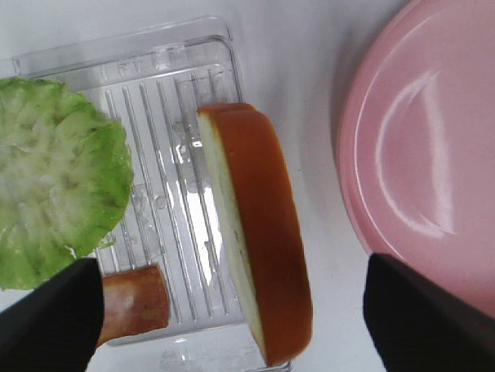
In the approach direction, what's the distance between the fingertips and the plate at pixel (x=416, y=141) (mm)?
141 mm

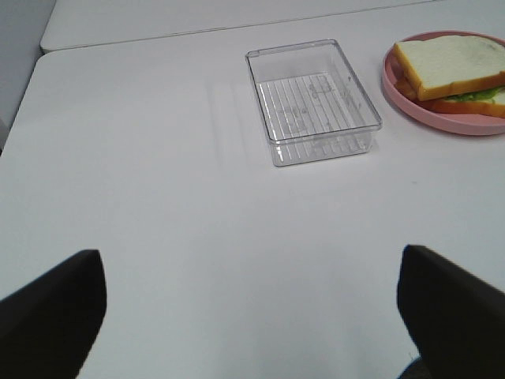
In the approach direction, what's the distance between the fingertips and the plate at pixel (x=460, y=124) (mm)?
359 mm

